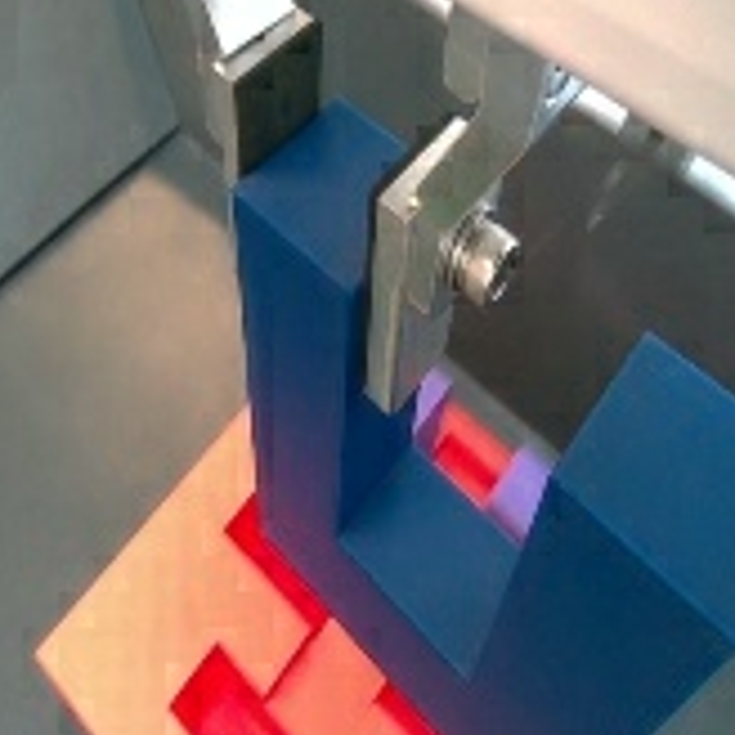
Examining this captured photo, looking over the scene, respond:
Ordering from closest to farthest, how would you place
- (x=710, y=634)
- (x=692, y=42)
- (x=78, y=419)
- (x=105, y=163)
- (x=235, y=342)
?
(x=692, y=42)
(x=710, y=634)
(x=78, y=419)
(x=235, y=342)
(x=105, y=163)

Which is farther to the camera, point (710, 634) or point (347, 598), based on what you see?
point (347, 598)

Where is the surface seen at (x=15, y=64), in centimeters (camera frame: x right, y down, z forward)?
(-25.7, -16.6, 49.9)

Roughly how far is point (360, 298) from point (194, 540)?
25.6 centimetres

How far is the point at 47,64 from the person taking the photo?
0.51m

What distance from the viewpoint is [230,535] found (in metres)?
0.36

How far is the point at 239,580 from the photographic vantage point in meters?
0.35

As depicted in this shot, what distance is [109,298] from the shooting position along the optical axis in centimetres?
49.2

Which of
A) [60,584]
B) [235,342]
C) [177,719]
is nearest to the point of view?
[177,719]

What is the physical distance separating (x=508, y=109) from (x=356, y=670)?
27.1 centimetres

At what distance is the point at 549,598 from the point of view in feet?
0.41

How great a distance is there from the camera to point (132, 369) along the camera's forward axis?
465mm

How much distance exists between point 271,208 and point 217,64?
0.070ft

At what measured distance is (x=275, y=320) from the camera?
14.6 centimetres

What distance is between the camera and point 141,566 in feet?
1.13

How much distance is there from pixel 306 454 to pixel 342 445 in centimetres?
1.5

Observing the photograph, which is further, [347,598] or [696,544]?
[347,598]

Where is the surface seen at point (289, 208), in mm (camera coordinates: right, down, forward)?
(-15, -22, 133)

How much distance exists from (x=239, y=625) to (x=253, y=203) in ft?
0.78

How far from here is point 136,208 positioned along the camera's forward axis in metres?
0.54

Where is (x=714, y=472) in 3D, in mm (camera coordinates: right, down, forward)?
(52, 12, 110)

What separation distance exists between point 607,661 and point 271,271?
8.1 cm

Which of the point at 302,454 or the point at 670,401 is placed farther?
the point at 302,454
